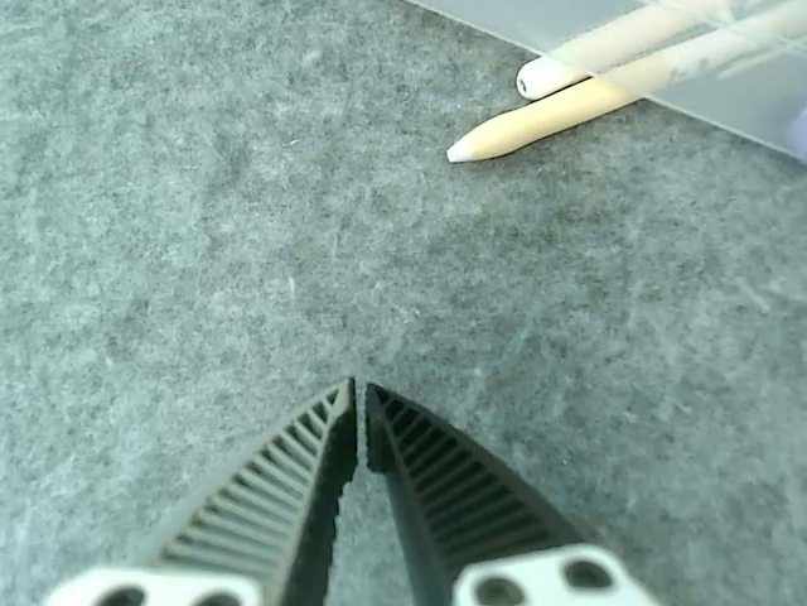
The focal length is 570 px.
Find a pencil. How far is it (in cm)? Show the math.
Location: (578, 104)
Edges: (621, 67), (635, 100)
Span in pixels = √((635 - 621)² + (100 - 67)²) = 36 px
Real span ≈ 1.1 cm
Distance = focal length · real span / span in pixels = 570 · 1.1 / 36 = 17.4 cm
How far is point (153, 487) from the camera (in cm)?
15.0
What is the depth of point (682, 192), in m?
0.167
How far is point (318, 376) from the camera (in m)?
0.156
